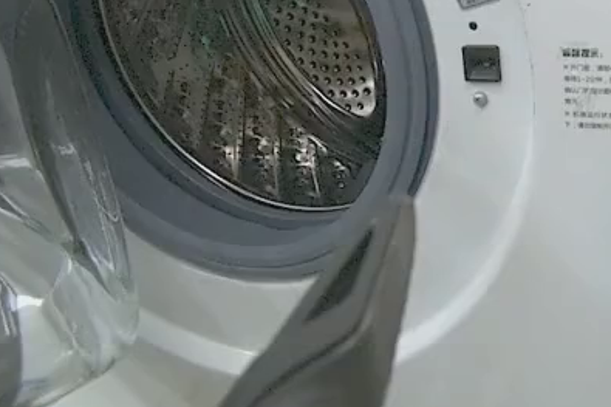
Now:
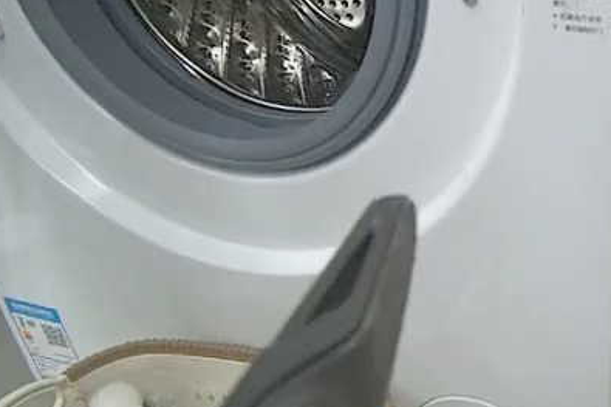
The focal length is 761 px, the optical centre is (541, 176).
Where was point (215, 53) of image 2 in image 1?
[228, 151]
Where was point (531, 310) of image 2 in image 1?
out of view
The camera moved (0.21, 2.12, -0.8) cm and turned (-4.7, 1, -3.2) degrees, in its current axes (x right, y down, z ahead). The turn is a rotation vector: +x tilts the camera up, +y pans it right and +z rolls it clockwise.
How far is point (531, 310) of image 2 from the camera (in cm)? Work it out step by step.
Same point in image 1: out of view, so can't triangulate
Depth ≈ 53.3 cm
